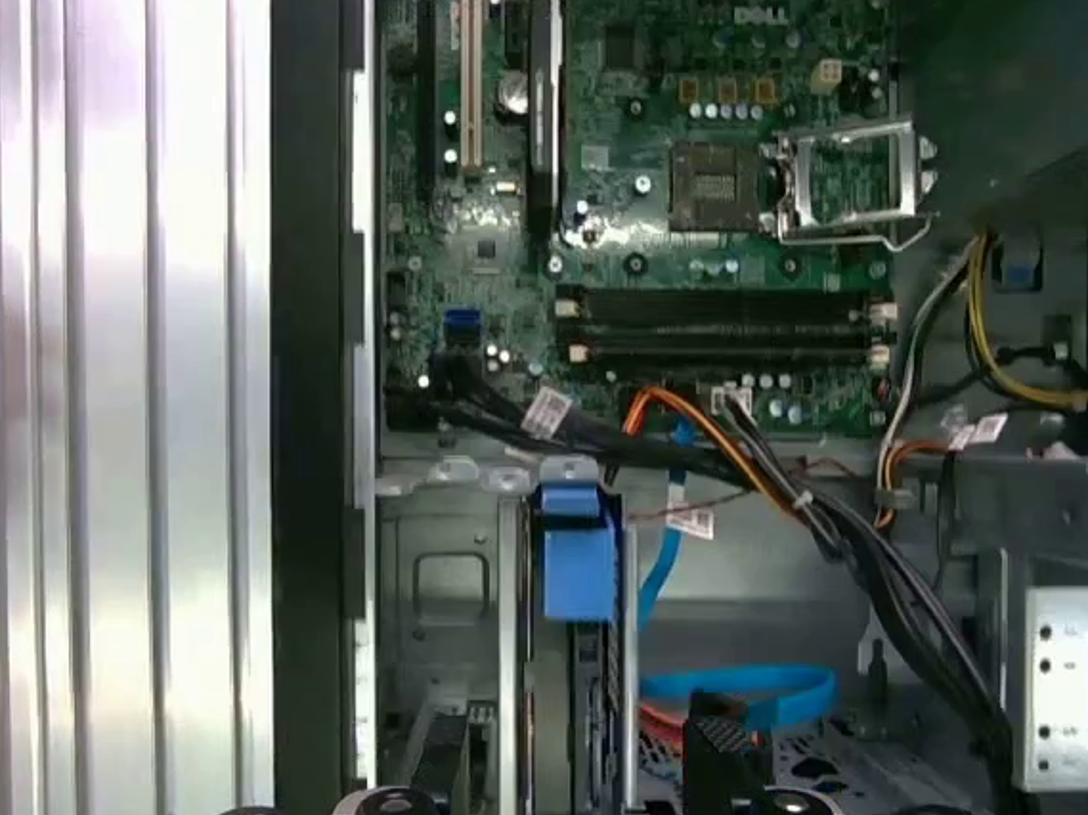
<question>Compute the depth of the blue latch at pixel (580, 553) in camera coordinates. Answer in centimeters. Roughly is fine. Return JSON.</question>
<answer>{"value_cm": 22}</answer>
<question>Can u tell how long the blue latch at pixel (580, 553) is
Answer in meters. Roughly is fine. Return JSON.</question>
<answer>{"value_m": 0.04}</answer>
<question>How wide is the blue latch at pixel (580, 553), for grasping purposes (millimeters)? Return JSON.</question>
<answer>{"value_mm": 21}</answer>
